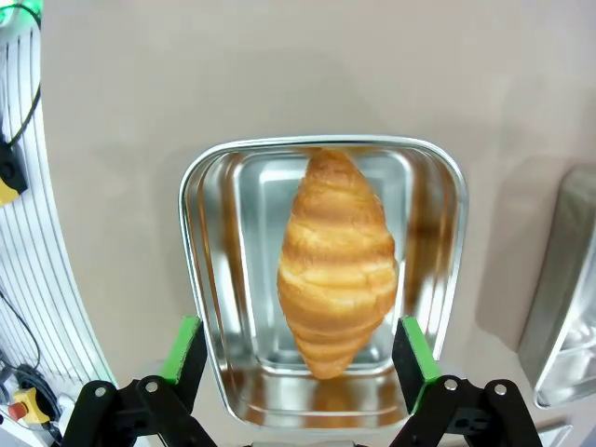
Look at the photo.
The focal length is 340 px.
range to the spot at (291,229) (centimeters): 17
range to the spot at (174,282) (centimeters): 23
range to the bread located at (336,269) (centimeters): 16
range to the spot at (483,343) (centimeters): 23
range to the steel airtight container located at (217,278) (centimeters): 18
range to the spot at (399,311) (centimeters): 21
